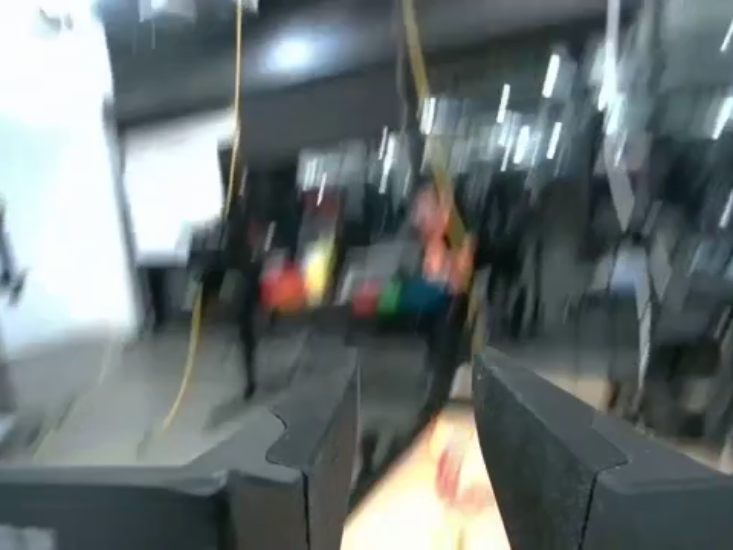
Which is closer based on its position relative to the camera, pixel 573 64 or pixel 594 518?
pixel 594 518

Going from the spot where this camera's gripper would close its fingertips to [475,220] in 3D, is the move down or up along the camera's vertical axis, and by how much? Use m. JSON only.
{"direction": "up", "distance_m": 0.413}

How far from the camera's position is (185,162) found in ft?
13.553

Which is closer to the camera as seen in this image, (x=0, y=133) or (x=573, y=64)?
(x=573, y=64)

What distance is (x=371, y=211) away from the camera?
375.8 cm

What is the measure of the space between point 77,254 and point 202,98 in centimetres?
171.2

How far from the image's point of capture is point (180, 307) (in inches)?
181.88

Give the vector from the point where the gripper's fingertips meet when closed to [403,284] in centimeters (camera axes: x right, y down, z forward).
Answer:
(16.9, 2.8, 228.2)

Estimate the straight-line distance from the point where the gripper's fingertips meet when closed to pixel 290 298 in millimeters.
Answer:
2581

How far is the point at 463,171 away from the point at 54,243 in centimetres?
334.6

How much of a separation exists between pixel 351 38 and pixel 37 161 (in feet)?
8.682

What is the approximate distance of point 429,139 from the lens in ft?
11.709

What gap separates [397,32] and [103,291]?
3.321 meters

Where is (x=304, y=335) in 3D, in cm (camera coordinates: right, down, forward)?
(-50.2, 48.8, 400.6)

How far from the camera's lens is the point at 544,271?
3.506 m

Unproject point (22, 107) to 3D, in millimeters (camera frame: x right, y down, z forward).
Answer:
(-2645, -1284, 3773)

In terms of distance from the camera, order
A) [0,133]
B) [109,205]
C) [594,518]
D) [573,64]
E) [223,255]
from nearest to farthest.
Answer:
[594,518], [223,255], [573,64], [0,133], [109,205]

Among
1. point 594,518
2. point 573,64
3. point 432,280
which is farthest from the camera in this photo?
point 573,64

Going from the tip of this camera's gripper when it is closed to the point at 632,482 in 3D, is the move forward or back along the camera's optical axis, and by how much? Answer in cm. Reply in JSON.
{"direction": "back", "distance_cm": 5.5}

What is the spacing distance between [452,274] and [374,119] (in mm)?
1685

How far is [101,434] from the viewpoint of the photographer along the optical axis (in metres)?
3.024

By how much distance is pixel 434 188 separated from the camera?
3606mm

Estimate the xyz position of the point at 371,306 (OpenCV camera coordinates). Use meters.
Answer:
(0.025, 0.151, 2.388)

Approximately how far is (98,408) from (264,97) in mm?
2583

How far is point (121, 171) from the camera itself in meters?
4.327

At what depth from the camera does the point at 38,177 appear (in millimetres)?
3913

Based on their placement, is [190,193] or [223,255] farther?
[190,193]
